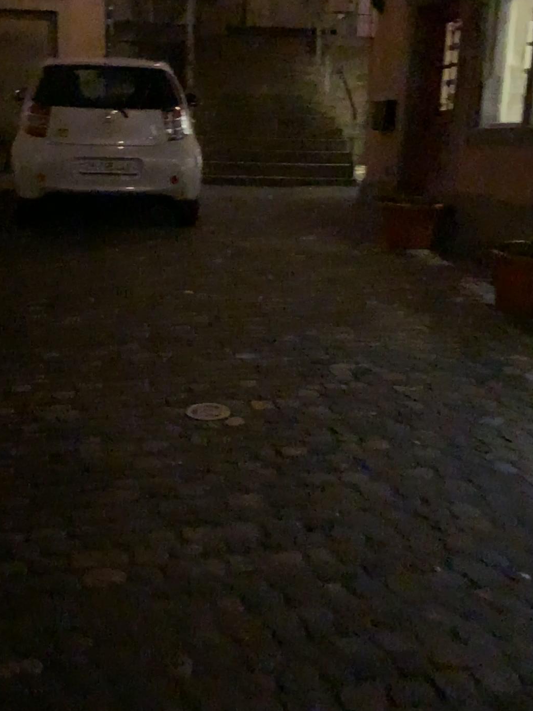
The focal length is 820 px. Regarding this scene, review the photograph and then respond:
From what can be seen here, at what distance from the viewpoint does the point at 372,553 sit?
2.43 meters

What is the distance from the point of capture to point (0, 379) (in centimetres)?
370

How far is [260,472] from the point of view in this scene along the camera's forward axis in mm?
2916

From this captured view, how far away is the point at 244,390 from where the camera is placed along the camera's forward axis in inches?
143

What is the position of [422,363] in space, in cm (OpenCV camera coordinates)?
(75, 4, 402)

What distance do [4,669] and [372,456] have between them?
155 cm

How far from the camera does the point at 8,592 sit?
7.18 feet

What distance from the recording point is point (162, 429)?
3238 mm

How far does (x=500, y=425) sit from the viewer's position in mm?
3359

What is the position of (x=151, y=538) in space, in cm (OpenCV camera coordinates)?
(-35, 55, 249)

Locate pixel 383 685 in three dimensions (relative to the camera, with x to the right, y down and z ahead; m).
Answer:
(0.27, 0.76, 1.92)

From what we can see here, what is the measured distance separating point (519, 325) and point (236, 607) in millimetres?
3084

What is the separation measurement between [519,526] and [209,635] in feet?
3.55

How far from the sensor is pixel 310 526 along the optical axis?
2.57 m

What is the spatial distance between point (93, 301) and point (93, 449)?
78.7 inches

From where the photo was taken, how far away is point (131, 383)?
370cm
